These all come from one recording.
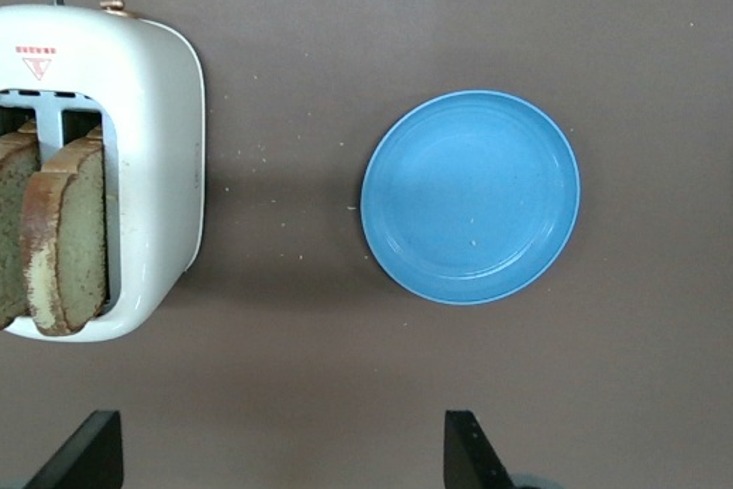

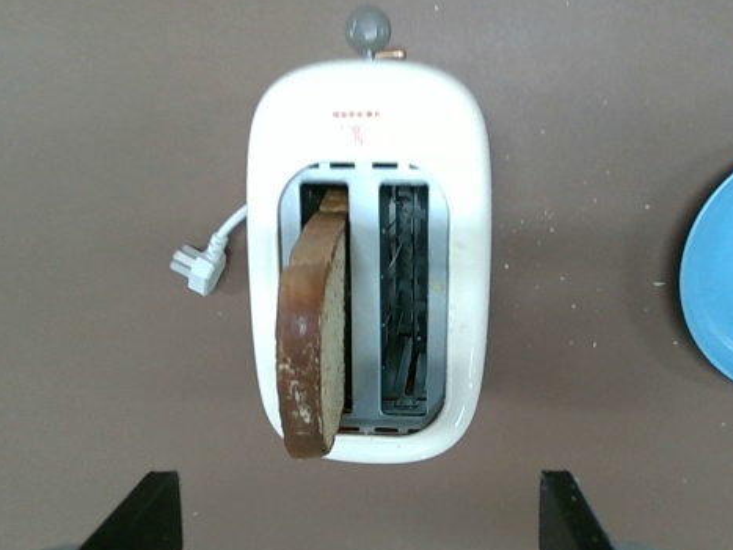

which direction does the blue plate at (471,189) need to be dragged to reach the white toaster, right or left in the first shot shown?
left

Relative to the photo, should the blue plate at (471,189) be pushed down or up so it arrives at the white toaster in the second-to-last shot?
up

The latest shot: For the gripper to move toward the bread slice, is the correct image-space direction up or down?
up

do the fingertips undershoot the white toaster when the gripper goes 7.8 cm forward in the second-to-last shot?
yes

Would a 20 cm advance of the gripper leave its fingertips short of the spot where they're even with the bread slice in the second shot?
no

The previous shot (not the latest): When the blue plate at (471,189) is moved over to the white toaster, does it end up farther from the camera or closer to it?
closer

